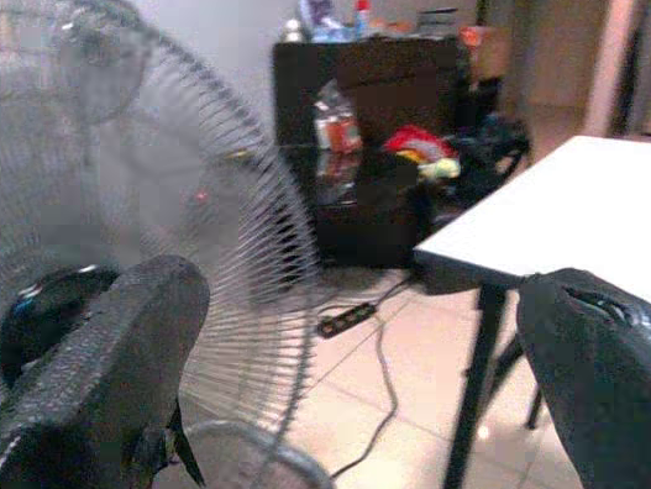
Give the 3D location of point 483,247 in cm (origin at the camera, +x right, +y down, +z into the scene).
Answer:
(16.8, 0.4, 53.5)

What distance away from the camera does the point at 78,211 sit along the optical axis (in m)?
0.29

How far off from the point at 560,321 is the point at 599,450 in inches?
0.77

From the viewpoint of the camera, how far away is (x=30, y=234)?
0.28 m

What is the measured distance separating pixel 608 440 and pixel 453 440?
23.22 inches

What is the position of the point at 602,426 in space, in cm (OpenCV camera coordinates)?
(3.9, 2.6, 7.1)

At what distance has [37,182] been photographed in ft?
0.91

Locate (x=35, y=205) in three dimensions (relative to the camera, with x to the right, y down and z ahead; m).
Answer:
(-0.161, -0.021, 0.277)

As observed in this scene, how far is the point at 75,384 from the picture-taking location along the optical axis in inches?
2.36

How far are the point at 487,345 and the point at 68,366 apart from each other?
0.52m

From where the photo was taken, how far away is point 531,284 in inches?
3.73

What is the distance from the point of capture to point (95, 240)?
298 millimetres

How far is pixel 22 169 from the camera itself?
27.3cm

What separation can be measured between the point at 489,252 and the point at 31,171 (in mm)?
416

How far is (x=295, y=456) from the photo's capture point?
1.831 feet

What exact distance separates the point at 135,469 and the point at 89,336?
18 millimetres

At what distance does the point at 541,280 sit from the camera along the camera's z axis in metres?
0.09

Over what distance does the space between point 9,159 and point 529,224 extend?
1.731ft
